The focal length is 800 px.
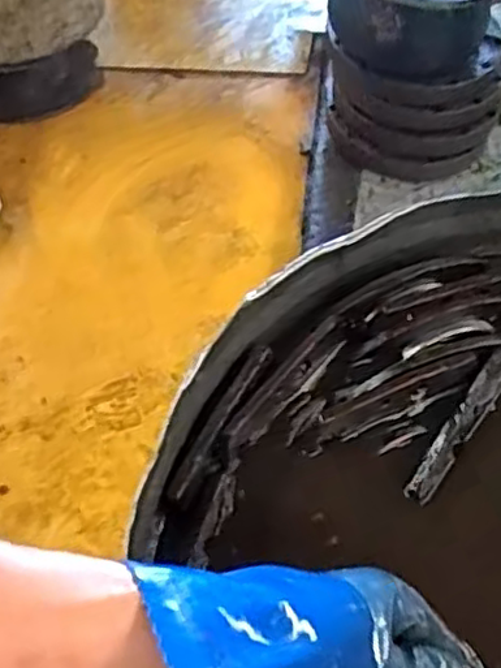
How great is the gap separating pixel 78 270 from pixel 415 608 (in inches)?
33.28

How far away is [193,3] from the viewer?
1.52 m

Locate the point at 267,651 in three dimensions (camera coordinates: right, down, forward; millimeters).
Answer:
(8, 140, 354)

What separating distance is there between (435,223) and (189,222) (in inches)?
25.74

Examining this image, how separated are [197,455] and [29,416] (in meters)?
0.55

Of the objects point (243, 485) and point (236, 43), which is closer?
point (243, 485)

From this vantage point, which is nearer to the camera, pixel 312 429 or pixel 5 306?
pixel 312 429

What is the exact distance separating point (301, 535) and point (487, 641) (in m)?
0.13

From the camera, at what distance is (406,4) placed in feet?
3.24

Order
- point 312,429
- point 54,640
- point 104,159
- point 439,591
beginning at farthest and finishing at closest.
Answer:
point 104,159
point 312,429
point 439,591
point 54,640

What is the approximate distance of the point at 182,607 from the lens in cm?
35.8

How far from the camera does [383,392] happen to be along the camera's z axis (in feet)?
1.86

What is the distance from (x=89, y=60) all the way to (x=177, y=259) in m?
0.47

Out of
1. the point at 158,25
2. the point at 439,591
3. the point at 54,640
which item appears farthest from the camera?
the point at 158,25

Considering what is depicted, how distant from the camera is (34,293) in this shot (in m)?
1.15

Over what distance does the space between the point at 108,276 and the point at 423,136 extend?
0.49 m

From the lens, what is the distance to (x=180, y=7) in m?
1.53

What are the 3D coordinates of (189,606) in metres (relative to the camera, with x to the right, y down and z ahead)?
(-0.027, 0.121, 0.359)

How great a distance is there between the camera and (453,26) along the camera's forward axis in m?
0.99

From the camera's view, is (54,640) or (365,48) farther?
(365,48)

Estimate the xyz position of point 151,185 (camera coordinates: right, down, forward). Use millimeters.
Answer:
(-153, -232, 1274)

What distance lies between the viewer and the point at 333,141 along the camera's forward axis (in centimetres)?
122.4

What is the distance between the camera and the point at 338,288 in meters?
0.63
